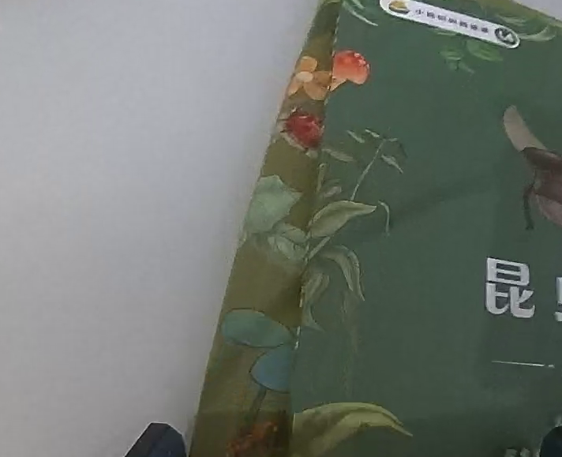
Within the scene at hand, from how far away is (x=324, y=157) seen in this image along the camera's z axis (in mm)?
137

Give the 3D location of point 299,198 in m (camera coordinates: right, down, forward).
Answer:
(0.005, -0.009, 0.139)

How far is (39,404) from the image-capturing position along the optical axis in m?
0.12

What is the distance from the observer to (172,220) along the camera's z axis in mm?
146

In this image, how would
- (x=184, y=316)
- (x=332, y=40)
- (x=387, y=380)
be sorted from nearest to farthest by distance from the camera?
1. (x=387, y=380)
2. (x=184, y=316)
3. (x=332, y=40)

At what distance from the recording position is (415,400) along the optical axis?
4.36 inches

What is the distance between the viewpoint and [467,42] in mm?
161

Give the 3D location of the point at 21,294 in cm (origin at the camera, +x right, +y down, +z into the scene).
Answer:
(-8.1, 1.7, 13.5)

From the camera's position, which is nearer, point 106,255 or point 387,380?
point 387,380

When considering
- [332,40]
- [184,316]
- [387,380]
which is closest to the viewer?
[387,380]

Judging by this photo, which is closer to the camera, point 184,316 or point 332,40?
point 184,316

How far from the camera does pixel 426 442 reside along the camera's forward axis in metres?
0.11

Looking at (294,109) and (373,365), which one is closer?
(373,365)

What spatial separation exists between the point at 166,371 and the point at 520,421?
9.8cm

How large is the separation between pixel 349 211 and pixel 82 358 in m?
0.09

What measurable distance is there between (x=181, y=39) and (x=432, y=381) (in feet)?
0.48

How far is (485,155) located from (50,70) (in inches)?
6.26

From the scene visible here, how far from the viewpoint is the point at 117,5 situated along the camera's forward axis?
18.0 cm

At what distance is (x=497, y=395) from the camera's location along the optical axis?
4.41 inches

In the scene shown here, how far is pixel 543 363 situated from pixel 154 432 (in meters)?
0.10

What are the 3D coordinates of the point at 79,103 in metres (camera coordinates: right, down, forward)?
(-0.073, -0.046, 0.160)

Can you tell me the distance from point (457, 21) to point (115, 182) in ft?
0.44

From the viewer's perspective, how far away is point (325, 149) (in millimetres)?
138
